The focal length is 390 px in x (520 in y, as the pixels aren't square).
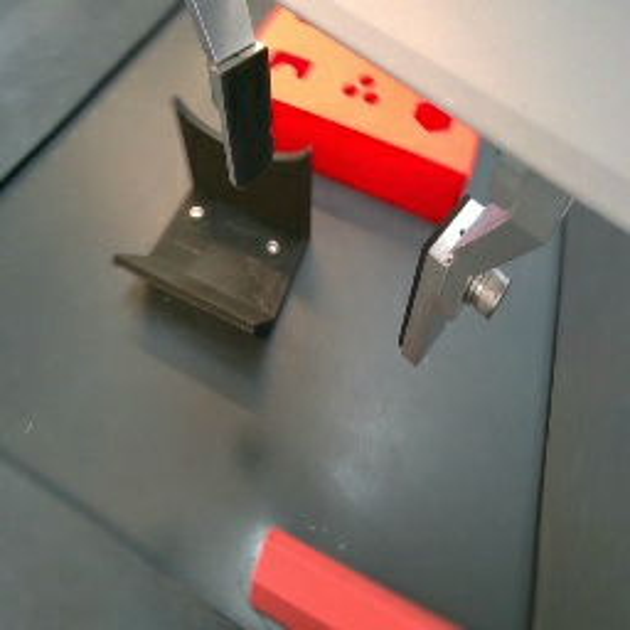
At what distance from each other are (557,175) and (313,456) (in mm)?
221

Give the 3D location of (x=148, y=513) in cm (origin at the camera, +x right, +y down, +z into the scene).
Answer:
(-10.3, 9.6, 24.6)

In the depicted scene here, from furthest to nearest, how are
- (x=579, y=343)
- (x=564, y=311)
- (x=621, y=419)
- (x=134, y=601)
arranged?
1. (x=564, y=311)
2. (x=579, y=343)
3. (x=621, y=419)
4. (x=134, y=601)

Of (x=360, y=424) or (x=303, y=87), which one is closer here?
(x=360, y=424)

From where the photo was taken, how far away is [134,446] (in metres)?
0.264

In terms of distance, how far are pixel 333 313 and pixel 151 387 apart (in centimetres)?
14.5

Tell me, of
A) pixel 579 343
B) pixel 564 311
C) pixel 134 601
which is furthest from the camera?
pixel 564 311

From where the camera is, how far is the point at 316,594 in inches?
7.96

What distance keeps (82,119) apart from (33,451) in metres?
0.279

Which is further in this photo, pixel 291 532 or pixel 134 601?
pixel 291 532

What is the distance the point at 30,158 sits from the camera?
0.384 m

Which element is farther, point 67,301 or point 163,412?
point 67,301

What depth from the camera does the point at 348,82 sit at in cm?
35.7

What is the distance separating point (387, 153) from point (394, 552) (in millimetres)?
235

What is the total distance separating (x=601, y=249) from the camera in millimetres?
303

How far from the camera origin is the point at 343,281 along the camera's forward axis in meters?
0.324

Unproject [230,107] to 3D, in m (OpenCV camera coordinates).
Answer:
(-0.030, -0.061, 0.149)

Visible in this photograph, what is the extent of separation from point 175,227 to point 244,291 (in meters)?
0.083

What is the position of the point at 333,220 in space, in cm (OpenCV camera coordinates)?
(2.3, -6.5, 35.3)

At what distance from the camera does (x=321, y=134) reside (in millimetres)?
348

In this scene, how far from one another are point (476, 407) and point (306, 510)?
0.134 meters

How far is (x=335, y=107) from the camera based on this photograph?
13.45 inches

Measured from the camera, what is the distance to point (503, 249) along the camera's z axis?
0.308 ft
